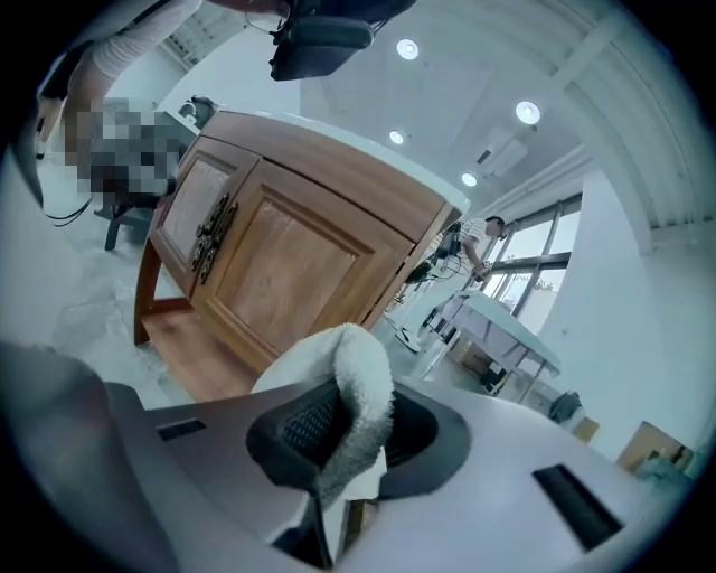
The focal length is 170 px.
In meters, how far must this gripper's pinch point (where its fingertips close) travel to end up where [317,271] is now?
0.139

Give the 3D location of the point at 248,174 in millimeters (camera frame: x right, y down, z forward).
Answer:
(-177, -179, 207)

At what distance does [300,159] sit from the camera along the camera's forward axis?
20.2 cm

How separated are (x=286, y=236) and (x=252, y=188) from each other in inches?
4.05

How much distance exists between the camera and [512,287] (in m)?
3.002

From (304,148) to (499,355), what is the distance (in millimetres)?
2089

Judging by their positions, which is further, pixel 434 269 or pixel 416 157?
pixel 416 157

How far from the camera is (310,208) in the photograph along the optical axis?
20.3 cm

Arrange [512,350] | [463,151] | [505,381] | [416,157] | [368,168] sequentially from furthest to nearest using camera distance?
1. [416,157]
2. [463,151]
3. [505,381]
4. [512,350]
5. [368,168]

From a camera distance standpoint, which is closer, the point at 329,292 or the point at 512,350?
the point at 329,292

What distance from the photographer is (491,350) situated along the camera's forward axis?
139.5cm

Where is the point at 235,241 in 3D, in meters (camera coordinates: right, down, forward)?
(-0.191, -0.071, 0.217)

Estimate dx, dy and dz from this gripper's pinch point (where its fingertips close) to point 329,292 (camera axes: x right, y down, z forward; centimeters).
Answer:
(-3.4, -4.7, 10.5)

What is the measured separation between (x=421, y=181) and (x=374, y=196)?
0.067 metres

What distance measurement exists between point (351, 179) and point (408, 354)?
4.680ft

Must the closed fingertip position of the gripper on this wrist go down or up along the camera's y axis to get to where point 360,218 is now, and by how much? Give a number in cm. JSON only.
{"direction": "up", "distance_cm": 13.8}

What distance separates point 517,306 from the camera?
2620 millimetres

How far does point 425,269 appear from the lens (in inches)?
66.25

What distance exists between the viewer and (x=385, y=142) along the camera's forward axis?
546.6 cm

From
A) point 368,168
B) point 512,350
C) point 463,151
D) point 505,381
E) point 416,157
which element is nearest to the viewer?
point 368,168

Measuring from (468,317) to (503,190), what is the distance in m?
5.617

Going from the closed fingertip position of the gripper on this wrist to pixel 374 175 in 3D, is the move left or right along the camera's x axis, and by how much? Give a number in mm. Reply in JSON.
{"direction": "right", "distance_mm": 24}

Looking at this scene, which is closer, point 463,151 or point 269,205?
point 269,205

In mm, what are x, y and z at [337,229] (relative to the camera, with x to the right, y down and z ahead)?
(-30, -72, 203)

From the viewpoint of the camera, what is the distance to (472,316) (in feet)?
4.311

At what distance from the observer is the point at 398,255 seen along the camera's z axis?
19.7 centimetres

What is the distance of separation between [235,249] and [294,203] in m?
0.117
